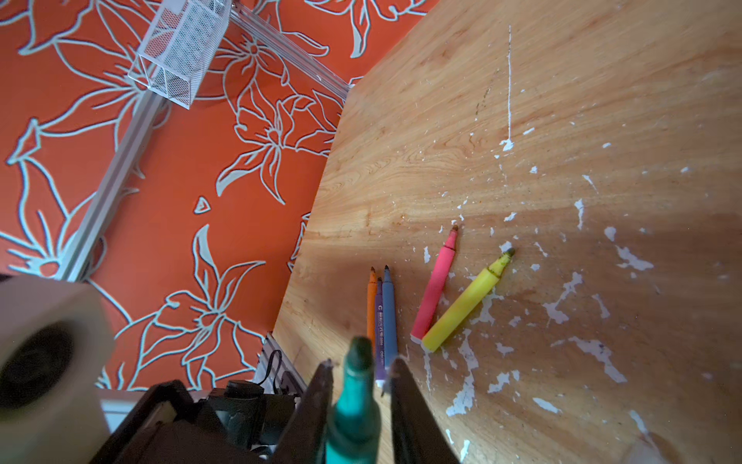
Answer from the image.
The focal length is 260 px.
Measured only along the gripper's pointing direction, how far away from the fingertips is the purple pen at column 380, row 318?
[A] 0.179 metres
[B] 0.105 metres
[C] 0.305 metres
[A] 0.179 metres

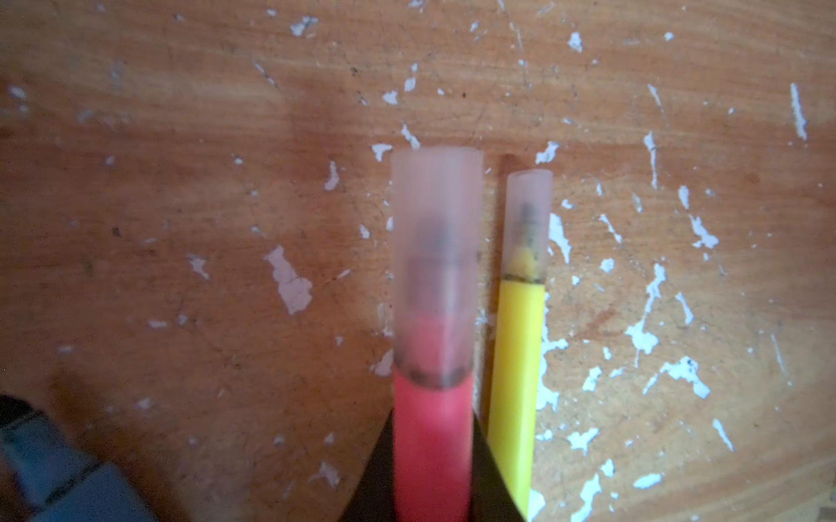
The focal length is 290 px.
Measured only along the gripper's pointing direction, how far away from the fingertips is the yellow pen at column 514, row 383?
0.007 metres

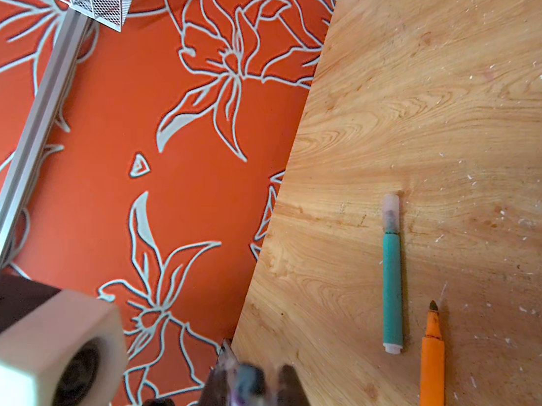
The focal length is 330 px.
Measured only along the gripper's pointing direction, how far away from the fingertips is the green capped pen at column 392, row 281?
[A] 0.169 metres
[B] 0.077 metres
[A] 0.169 metres

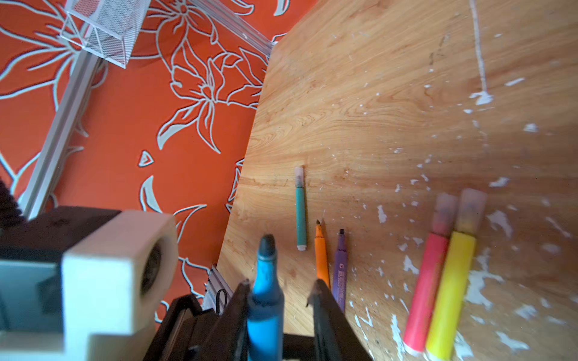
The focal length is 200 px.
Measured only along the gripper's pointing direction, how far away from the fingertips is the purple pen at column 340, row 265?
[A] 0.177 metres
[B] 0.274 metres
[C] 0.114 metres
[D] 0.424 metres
[C] 0.114 metres

